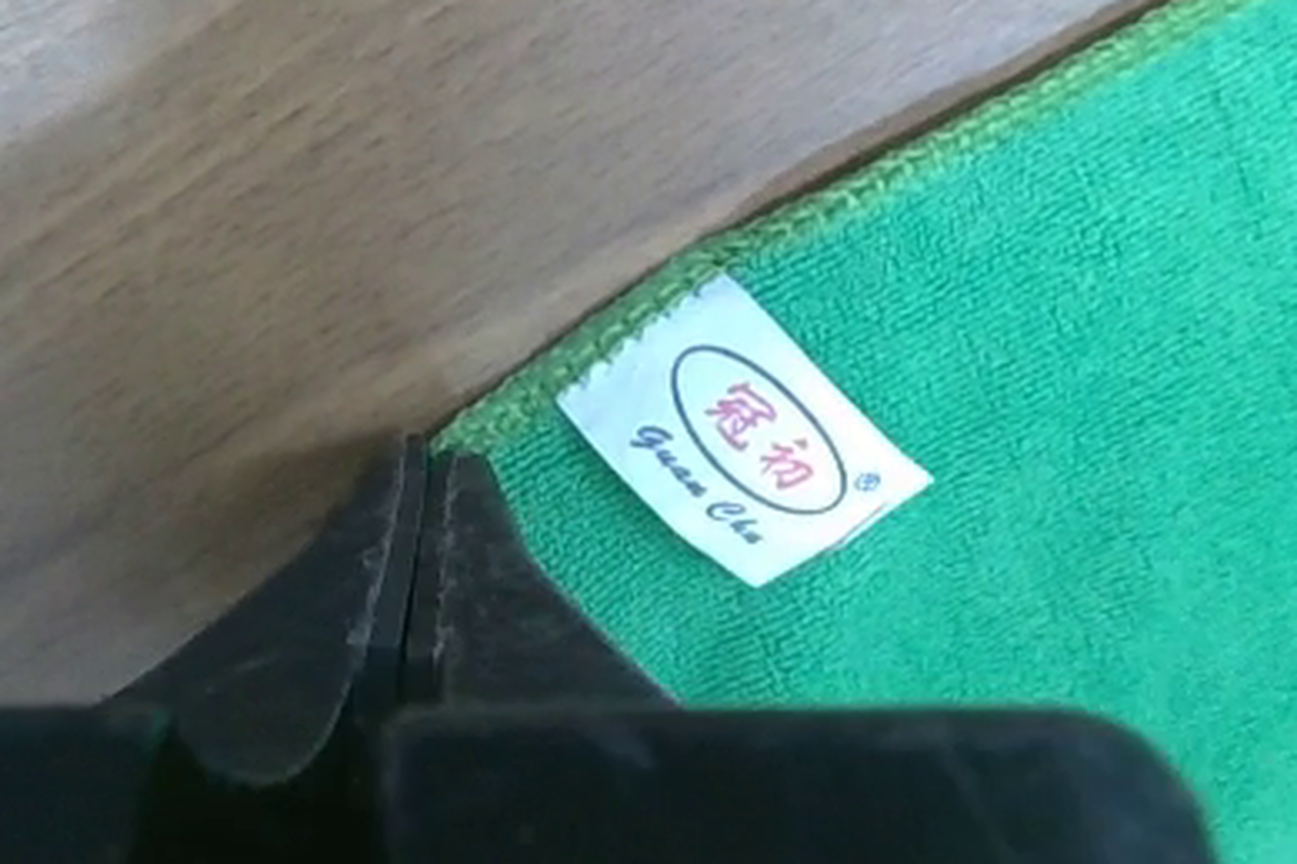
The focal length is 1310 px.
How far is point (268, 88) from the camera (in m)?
0.138
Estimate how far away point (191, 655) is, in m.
0.087
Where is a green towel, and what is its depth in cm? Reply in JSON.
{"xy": [1188, 311], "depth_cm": 16.4}
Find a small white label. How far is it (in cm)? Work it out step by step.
Pixel: (715, 411)
Opposite edges: (664, 521), (815, 370)
Span in the image = sqrt((815 - 664)^2 + (521 - 370)^2) = 214 px
Real span: about 2.5 cm
Distance from the camera = focal length * real span / span in the image = 1310 * 2.5 / 214 = 15.3 cm
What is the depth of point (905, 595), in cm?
16.7
